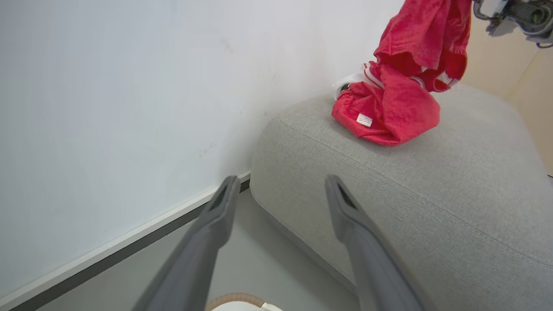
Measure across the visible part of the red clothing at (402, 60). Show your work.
Real size ~ 13.5 cm
Edges: (379, 45), (446, 90)
Size in the image = sqrt((446 - 379)**2 + (90 - 45)**2) = 81 px
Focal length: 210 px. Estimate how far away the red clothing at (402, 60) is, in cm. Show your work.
Depth = focal length * real size / size in the image = 210 * 13.5 / 81 = 35.0 cm
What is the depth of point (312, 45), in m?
0.621
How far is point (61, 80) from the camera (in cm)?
26.8
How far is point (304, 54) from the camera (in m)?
0.617
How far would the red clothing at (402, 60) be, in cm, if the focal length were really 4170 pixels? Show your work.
Depth = focal length * real size / size in the image = 4170 * 13.5 / 81 = 695.0 cm
